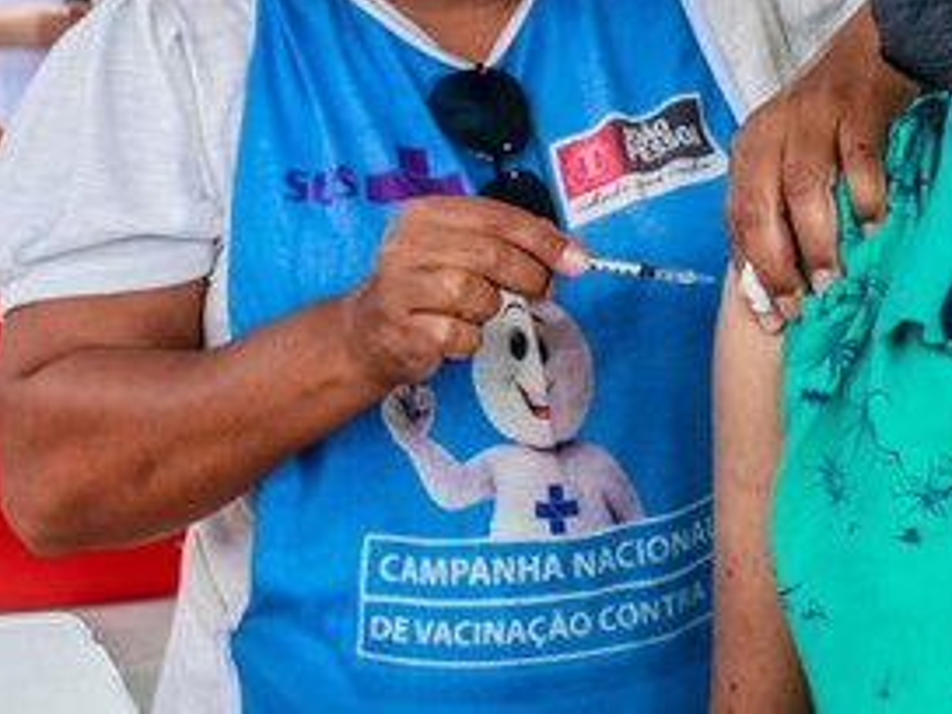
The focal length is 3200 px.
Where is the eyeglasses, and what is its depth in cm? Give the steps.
Pixel: (491, 134)
Endpoints: (456, 75), (554, 222)
Size in the image = √((554 - 456)² + (222 - 75)²) = 177 px
True size ≈ 8.2 cm
Depth = focal length × true size / size in the image = 3200 × 8.2 / 177 = 148.2 cm
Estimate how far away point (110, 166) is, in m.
1.466
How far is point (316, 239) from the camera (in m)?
1.469
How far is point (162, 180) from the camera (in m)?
1.465
